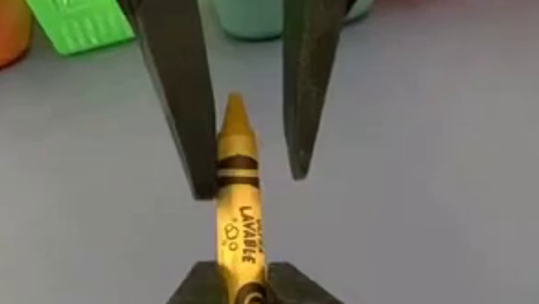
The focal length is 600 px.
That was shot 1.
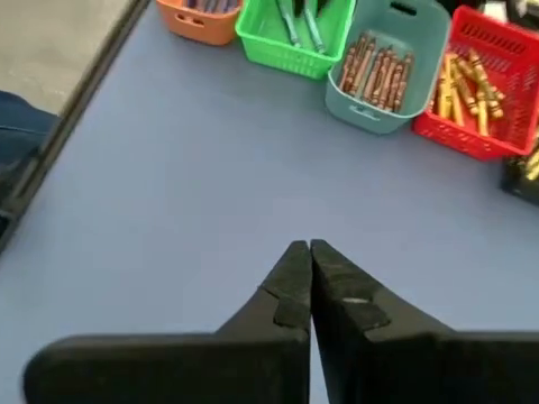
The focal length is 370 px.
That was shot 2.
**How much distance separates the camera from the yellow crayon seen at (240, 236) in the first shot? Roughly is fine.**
Approximately 107 millimeters.

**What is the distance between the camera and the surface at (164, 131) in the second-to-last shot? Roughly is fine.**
Approximately 291 millimeters.

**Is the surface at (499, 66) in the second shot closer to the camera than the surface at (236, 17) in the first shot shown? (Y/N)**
N.

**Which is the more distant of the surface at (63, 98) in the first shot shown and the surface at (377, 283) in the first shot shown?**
The surface at (63, 98) in the first shot shown.

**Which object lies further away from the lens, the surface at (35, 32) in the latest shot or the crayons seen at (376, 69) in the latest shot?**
The surface at (35, 32) in the latest shot.

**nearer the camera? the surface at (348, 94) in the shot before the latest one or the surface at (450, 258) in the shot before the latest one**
The surface at (450, 258) in the shot before the latest one.

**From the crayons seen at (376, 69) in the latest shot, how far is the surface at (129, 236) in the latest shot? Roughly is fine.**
Approximately 332 millimeters.

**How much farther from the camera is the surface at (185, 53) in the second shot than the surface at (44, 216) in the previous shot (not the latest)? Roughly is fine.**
174 millimeters.

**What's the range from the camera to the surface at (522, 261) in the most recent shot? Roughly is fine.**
Approximately 384 millimeters.

